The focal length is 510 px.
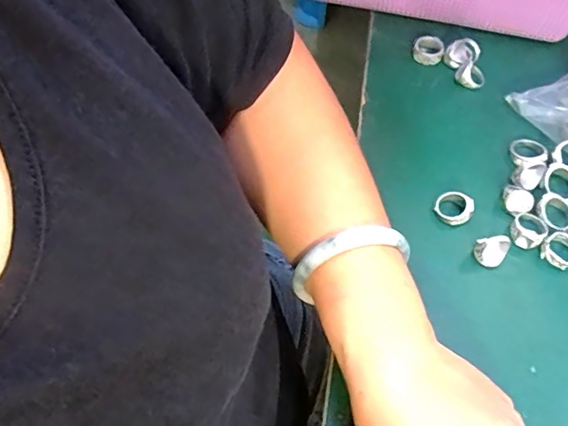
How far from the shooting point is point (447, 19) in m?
0.45

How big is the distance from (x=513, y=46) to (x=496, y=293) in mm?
252

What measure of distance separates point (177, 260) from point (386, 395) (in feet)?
0.38

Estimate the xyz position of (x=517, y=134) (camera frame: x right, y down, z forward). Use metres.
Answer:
(0.181, -0.061, 0.388)

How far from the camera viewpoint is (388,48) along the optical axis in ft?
1.47

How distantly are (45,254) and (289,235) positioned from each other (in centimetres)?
14.5

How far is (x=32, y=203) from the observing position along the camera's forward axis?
6.23 inches

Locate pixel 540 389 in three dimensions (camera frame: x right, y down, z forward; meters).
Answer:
(0.149, 0.102, 0.289)

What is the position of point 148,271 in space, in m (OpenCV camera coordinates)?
(-0.046, 0.020, 0.177)

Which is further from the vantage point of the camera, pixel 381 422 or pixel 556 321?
pixel 556 321

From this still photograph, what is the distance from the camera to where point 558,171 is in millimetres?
362

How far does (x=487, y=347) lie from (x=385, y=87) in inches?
8.78

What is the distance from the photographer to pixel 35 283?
6.18 inches

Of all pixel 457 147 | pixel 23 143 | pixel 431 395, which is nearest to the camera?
pixel 23 143

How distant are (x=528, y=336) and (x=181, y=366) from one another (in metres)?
0.22

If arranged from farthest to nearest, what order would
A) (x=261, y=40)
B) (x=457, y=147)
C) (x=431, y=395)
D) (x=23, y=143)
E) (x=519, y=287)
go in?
1. (x=457, y=147)
2. (x=519, y=287)
3. (x=261, y=40)
4. (x=431, y=395)
5. (x=23, y=143)

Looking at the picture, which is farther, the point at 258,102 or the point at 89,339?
the point at 258,102

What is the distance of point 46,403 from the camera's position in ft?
0.49

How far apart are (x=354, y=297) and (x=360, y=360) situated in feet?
0.10

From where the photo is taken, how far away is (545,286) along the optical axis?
325 mm

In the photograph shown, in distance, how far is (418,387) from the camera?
0.753 feet

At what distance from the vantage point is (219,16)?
10.07 inches

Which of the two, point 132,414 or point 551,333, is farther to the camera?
point 551,333
